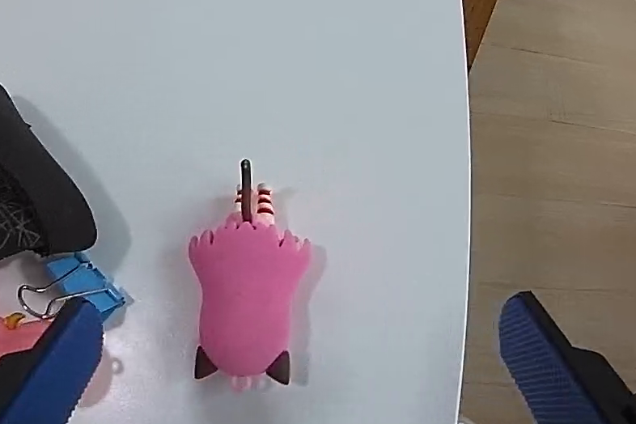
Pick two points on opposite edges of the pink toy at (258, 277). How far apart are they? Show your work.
Actual size ≈ 3.3 cm
Endpoints: (191, 265), (301, 285)
Apparent size = √((301 - 191)² + (285 - 265)²) = 112 px
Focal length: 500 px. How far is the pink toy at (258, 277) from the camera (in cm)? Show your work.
Distance = focal length · actual size / apparent size = 500 · 3.3 / 112 = 14.7 cm
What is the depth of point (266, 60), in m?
0.189
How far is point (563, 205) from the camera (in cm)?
65.3
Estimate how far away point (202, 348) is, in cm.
14.0
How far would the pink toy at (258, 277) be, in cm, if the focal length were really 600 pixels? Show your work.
Distance = focal length · actual size / apparent size = 600 · 3.3 / 112 = 17.7 cm
